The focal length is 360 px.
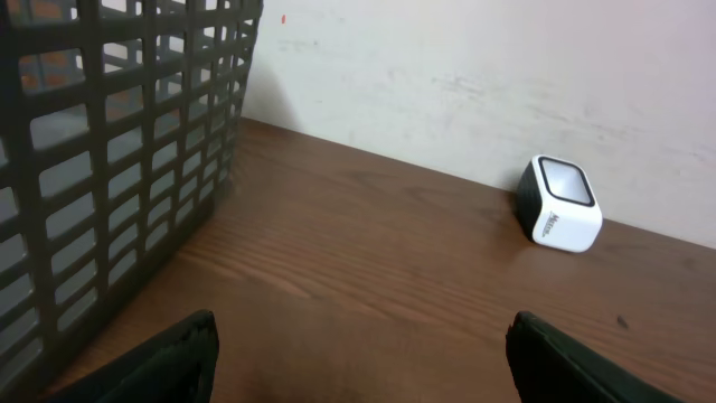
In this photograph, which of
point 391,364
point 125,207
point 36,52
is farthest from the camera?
point 391,364

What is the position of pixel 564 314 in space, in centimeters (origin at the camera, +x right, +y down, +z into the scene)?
(21.9, 12.0, 38.8)

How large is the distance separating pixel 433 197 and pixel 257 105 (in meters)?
0.330

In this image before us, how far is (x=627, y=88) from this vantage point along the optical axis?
527 mm

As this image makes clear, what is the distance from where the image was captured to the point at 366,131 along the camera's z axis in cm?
61.0

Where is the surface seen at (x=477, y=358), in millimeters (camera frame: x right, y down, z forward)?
(100, 134, 310)

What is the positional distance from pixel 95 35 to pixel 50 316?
0.141m

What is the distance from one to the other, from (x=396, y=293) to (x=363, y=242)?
78 millimetres

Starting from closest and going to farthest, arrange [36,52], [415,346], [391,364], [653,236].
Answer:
1. [36,52]
2. [391,364]
3. [415,346]
4. [653,236]

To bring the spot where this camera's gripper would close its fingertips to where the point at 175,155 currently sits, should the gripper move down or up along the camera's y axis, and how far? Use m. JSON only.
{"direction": "up", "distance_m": 0.065}

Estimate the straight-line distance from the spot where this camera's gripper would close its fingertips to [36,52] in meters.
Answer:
0.140

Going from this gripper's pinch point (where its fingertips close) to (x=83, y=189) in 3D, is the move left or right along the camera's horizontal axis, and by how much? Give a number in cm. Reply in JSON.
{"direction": "left", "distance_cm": 12.9}

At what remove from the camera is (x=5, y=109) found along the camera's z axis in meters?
0.119

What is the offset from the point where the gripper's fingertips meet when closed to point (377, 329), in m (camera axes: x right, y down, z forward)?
(0.016, 0.075, 0.216)

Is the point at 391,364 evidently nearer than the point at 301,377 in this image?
No

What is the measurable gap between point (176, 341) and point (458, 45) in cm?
55.1

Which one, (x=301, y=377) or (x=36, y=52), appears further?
(x=301, y=377)

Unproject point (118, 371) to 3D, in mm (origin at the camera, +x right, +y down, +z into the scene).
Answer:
(-43, 30, 63)

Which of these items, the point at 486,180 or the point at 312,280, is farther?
the point at 486,180

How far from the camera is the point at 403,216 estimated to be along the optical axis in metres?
0.474

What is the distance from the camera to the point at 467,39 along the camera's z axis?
523 mm

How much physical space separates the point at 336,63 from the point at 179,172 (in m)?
0.373

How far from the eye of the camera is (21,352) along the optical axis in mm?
181

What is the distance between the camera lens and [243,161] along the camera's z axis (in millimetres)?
496

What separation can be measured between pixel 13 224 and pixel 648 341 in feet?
1.712

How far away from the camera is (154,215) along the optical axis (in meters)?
0.252

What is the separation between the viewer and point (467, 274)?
40.5 centimetres
